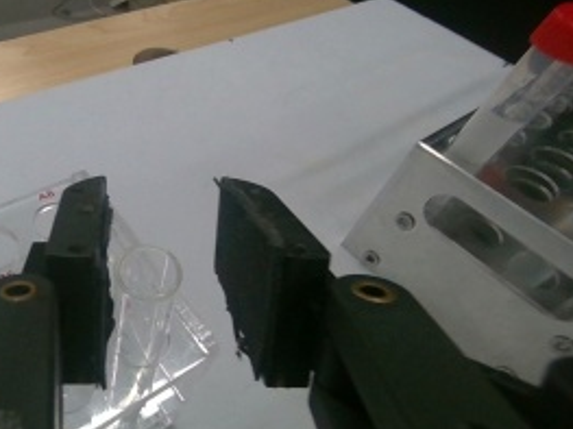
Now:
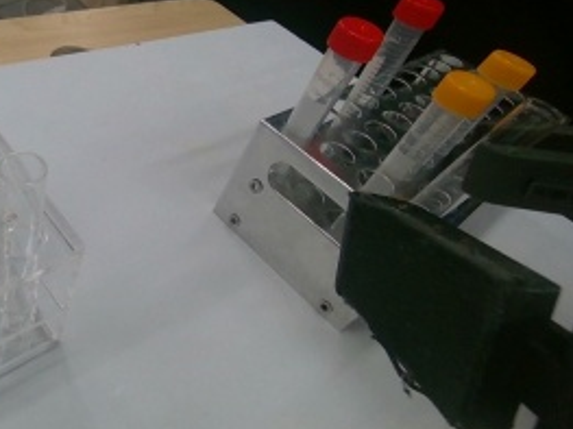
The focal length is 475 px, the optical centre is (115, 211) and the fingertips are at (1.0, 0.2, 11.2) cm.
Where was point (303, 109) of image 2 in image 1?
[479, 127]
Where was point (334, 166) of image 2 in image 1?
[529, 202]
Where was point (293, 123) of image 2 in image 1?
[462, 144]
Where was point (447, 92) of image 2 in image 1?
out of view
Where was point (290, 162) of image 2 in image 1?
[460, 195]
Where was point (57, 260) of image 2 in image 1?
[185, 364]
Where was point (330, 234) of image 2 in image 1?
[518, 288]
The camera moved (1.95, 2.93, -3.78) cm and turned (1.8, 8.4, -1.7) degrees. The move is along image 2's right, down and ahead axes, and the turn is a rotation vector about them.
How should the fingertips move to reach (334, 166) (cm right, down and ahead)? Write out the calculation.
In image 1: (529, 202)
Lens distortion: small
Corrected for the turn = (529, 202) rotated by (-1.8, -8.4, 1.7) degrees = (420, 227)
Shift in x = 420 − 334 = 86 px
Pixels from centre = 420 − 115 = 305 px
Depth = (focal length × move right − pixels from centre × move ahead) / shift = (475 × 1.95 − 305 × (-3.78)) / 86 = (926.25 − (-1152.9)) / 86 = 2079.15 / 86 = 24.2 cm
Right of the camera = (x − centre x) × depth / focal length = (334 − 115) × 24.2 / 475 = 11.2 cm
Down from the camera = (y − centre y) × depth / focal length = (166 − 211) × 24.2 / 475 = -2.3 cm
Offset = (right, down, depth) − fingertips = (11.2, -2.3, 24.2) − (1.0, 0.2, 11.2) = (10.2, -2.5, 13.0) cm
Is that point where the fingertips would close? no
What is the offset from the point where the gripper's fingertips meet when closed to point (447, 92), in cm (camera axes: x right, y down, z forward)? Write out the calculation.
In image 1: out of view, so can't triangulate
Estimated depth ≈ 20.4 cm
Right of the camera ≈ 14.5 cm
Down from the camera ≈ -5.2 cm
Offset = (right, down, depth) − fingertips = (14.5, -5.2, 20.4) − (1.0, 0.2, 11.2) = (13.5, -5.4, 9.2) cm
Is that point where the fingertips would close? no
